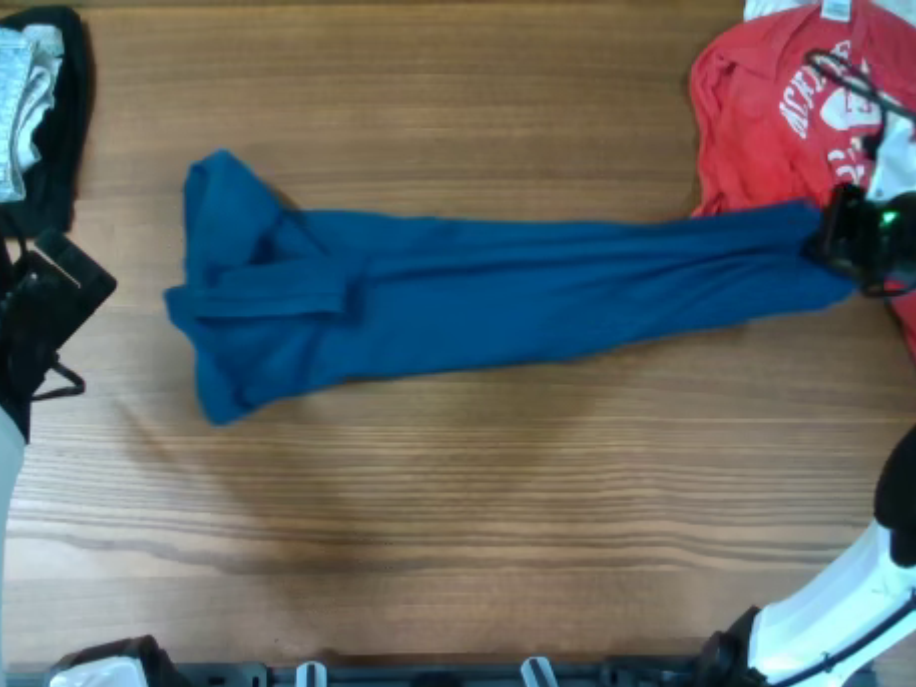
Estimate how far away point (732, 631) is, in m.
0.738
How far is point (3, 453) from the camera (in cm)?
51.7
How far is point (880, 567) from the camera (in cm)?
54.1
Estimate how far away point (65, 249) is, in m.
0.719
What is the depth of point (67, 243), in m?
0.718
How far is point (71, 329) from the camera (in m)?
0.709
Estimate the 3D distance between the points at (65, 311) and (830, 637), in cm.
59.6
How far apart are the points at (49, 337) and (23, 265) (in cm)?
6.5
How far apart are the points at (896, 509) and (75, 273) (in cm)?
59.2
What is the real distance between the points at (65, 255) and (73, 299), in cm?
4.1
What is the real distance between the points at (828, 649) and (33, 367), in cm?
55.5
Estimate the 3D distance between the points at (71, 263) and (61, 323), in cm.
4.9
